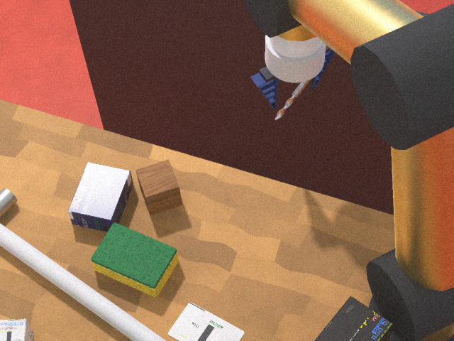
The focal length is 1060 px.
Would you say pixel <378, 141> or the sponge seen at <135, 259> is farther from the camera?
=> pixel <378, 141>
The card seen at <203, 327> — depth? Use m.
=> 1.38 meters
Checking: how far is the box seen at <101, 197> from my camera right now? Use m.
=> 1.46 meters
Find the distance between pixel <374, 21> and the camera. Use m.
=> 1.04 meters
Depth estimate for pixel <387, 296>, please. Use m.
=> 1.24 meters
